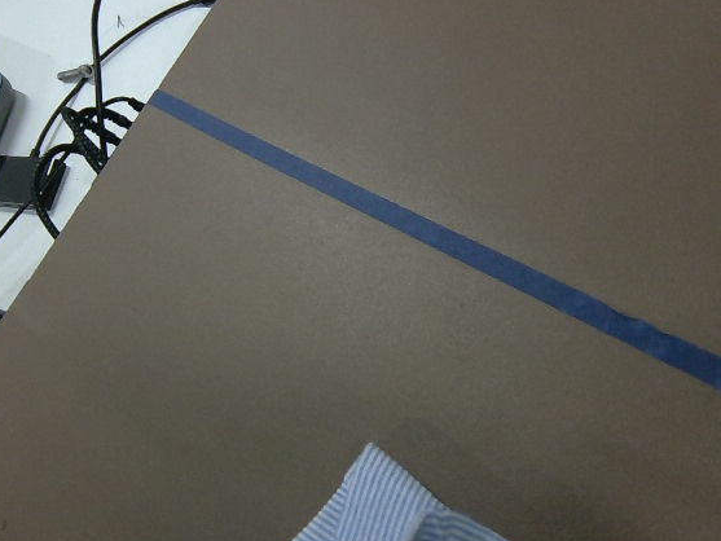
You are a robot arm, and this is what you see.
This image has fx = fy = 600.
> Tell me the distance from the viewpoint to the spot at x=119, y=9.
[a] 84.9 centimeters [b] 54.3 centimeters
b
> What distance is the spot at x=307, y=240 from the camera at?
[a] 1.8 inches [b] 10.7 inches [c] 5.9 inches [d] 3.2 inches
b
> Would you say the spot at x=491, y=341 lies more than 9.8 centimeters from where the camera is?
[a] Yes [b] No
a
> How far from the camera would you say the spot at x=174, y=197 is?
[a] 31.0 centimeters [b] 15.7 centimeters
a
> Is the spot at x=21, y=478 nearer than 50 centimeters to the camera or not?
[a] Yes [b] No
a
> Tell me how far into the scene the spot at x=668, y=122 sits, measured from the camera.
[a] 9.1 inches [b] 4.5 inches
a
